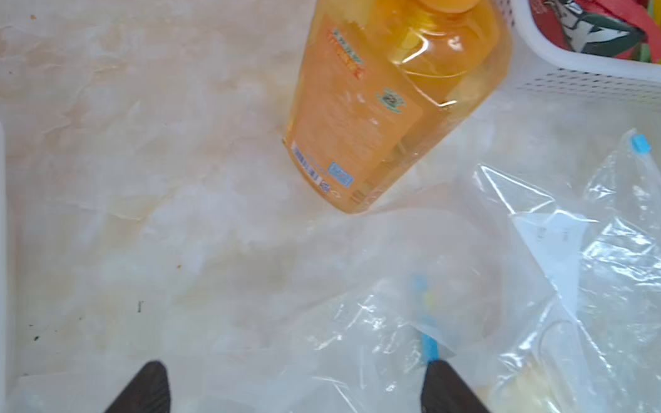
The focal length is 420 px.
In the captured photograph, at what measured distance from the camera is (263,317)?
0.323 m

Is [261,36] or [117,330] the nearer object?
[117,330]

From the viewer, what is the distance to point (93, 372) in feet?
0.960

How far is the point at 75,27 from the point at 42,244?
0.590 feet

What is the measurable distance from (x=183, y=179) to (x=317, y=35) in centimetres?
17.8

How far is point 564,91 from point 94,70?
1.376ft

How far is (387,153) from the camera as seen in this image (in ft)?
0.764

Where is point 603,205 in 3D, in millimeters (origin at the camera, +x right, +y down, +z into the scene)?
(246, -5, 406)

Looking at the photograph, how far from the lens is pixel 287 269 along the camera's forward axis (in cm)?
33.4

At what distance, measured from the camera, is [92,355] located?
0.294m

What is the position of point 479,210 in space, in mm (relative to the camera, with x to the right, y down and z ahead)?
(127, 0, 379)

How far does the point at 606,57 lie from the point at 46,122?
43.9 cm

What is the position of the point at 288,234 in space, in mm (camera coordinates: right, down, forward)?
(-35, 19, 340)

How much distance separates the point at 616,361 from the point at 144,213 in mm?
388

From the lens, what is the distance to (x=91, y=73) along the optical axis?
33.6cm

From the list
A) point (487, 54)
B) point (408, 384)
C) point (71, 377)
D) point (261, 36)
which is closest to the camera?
point (487, 54)

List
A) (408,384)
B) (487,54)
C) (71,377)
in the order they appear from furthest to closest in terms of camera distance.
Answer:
1. (408,384)
2. (71,377)
3. (487,54)

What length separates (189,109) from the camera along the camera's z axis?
347 millimetres

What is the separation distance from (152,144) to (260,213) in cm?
10.4

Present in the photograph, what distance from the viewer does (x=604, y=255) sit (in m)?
0.394

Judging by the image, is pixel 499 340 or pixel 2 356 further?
pixel 499 340

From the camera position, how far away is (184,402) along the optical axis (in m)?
0.301

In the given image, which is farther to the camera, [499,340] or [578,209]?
[578,209]
